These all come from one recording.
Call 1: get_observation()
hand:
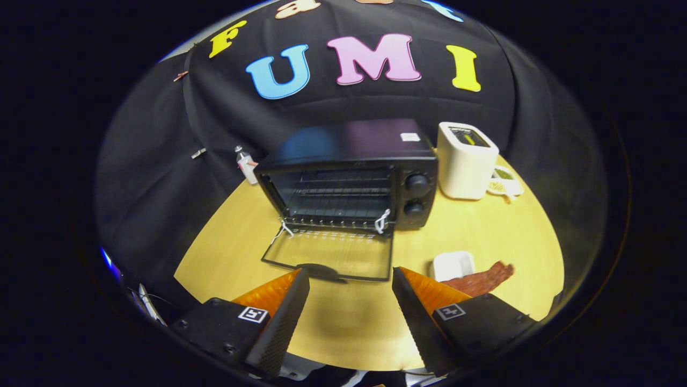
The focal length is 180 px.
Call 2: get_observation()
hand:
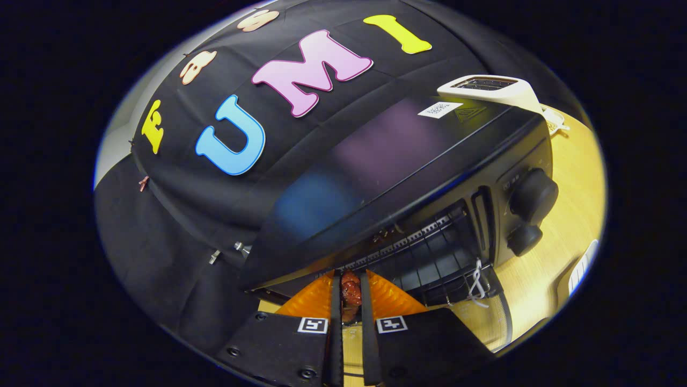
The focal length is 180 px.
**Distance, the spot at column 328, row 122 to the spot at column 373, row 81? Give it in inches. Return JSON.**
{"value_in": 9}

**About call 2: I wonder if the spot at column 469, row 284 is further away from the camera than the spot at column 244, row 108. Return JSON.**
{"value": false}

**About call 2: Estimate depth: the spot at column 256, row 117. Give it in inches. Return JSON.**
{"value_in": 20}

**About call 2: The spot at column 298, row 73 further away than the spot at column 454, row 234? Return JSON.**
{"value": true}

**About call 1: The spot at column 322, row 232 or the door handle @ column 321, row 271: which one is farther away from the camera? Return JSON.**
{"value": "spot at column 322, row 232"}

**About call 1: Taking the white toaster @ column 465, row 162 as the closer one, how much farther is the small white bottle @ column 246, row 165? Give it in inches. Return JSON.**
{"value_in": 11}

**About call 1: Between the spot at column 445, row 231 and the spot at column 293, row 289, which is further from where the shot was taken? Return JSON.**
{"value": "spot at column 445, row 231"}

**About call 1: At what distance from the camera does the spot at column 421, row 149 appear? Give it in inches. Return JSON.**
{"value_in": 10}

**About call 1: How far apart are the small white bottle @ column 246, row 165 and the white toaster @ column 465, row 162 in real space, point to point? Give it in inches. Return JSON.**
{"value_in": 28}

